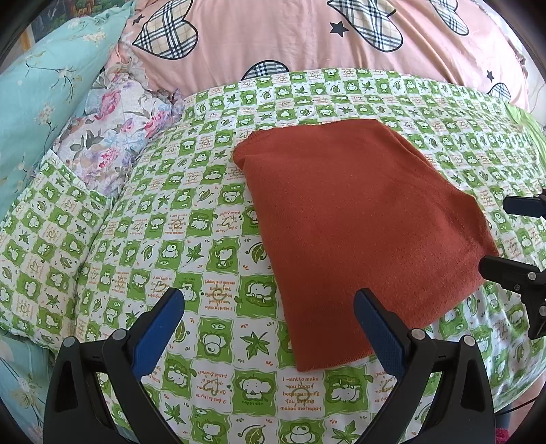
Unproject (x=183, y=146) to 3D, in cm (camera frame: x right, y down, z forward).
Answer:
(-17.4, -17.2, 38.5)

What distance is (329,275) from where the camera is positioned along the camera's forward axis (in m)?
0.162

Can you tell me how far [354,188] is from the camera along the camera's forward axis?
0.206m

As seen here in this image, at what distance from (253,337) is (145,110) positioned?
1.796ft

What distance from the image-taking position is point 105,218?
349 mm

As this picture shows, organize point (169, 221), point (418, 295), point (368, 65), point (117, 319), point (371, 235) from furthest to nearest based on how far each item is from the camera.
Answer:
point (368, 65), point (169, 221), point (117, 319), point (371, 235), point (418, 295)

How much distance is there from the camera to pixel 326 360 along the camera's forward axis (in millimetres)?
139

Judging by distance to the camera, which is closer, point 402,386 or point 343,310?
point 402,386

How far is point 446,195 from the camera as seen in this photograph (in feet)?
0.563

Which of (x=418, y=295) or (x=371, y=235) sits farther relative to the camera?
(x=371, y=235)

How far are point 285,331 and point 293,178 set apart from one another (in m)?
0.159

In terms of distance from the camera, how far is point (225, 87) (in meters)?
0.425

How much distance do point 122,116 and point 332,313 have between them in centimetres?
57.1

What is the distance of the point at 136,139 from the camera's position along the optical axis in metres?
0.404

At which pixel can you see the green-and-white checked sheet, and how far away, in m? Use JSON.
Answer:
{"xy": [190, 239], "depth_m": 0.260}

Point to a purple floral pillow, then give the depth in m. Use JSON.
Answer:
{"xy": [115, 136], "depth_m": 0.364}

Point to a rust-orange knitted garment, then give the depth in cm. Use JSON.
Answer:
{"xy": [355, 219], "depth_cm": 18.3}

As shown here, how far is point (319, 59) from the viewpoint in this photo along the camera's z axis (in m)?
0.375

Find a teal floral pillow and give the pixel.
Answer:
(38, 96)

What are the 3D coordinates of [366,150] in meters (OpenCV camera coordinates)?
(0.127, -0.103, 0.240)

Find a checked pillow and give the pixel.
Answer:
[44, 246]

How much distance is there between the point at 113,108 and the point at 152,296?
46.9cm
